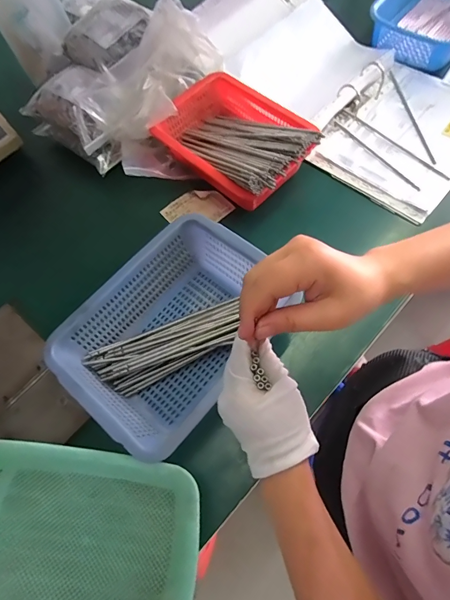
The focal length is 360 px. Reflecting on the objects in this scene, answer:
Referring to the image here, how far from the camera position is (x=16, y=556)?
0.45 m

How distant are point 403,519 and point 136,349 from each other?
384mm

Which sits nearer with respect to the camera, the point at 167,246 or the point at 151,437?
the point at 151,437

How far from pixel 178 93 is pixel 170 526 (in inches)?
27.89

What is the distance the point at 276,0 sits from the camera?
2.570 feet

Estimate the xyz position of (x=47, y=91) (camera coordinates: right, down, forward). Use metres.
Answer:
(-0.316, -0.371, 0.672)

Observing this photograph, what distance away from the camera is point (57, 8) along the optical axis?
0.69 m

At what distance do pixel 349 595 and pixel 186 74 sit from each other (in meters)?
0.78

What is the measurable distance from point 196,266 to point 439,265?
0.40 m

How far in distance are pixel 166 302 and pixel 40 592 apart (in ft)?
1.34

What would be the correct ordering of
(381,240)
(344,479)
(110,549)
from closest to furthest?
(344,479) → (110,549) → (381,240)

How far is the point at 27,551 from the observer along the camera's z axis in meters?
0.46

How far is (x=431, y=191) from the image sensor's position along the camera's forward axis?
62.4 cm

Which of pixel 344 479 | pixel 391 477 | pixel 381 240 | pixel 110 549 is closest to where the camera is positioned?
pixel 391 477

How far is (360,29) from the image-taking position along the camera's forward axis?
0.93m

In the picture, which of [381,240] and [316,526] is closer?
[316,526]

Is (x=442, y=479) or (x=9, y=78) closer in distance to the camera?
(x=442, y=479)

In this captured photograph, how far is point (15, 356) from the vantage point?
1.794 ft

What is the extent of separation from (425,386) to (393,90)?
622 millimetres

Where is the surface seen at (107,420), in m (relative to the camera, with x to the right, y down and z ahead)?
(-0.141, 0.146, 0.434)

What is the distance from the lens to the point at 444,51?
707 millimetres

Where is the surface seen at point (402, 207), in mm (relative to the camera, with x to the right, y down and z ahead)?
(305, -159, 625)

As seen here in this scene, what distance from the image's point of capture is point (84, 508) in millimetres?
477
